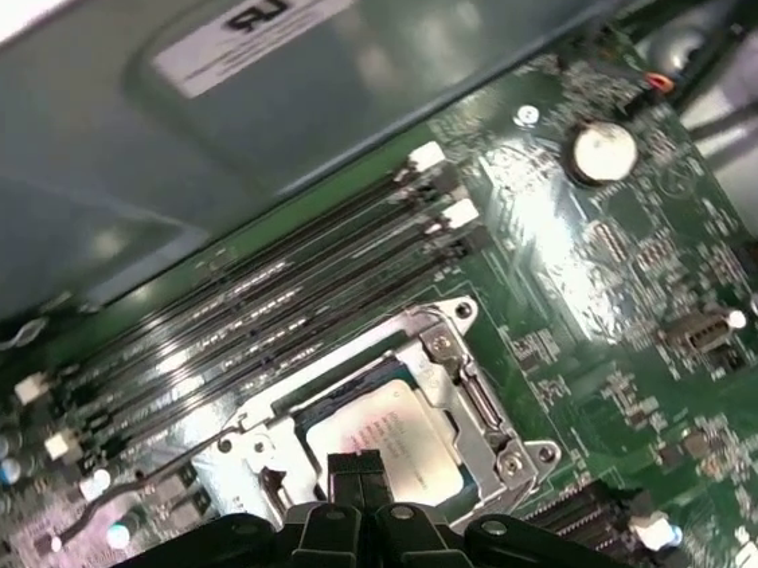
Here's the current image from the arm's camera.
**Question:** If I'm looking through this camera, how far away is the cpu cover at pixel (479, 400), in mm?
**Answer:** 174 mm

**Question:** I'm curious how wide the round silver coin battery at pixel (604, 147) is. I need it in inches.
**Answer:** 0.8 in

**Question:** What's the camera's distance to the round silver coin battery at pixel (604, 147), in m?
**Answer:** 0.174 m

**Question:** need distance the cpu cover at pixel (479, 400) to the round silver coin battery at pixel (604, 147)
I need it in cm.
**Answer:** 9.3 cm

